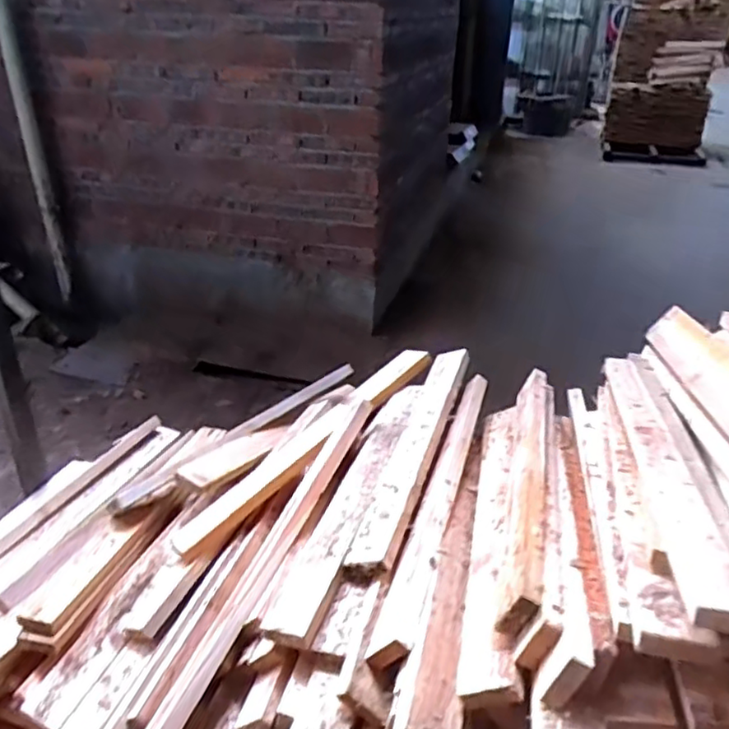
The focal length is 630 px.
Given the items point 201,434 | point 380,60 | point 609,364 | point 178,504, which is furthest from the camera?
point 380,60

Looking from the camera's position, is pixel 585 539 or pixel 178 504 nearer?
pixel 585 539

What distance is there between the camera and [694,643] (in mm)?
445

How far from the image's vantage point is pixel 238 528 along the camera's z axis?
2.942 feet

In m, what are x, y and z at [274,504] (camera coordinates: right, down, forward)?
(-0.131, 0.204, 0.921)

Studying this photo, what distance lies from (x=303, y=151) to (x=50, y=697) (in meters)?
2.380

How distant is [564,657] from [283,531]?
15.51 inches

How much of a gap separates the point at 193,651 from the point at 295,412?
0.504 metres

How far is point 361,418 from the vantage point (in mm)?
906

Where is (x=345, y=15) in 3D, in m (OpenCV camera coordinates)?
(-0.070, -1.316, 2.383)

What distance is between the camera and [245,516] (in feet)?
2.973

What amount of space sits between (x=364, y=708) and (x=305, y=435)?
530 millimetres

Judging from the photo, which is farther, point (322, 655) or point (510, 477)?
point (510, 477)

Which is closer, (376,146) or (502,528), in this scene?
(502,528)

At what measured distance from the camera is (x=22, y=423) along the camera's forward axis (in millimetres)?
1062

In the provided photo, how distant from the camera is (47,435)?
2253 mm

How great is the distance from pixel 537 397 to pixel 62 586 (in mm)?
704

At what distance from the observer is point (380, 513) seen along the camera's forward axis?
29.71 inches

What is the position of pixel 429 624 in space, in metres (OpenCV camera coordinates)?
(0.061, 0.245, 0.595)

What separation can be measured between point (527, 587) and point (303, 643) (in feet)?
0.769

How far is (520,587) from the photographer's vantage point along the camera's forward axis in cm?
55.0

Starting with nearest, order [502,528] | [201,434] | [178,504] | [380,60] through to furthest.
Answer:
[502,528] → [178,504] → [201,434] → [380,60]

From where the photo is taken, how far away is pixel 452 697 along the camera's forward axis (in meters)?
0.545
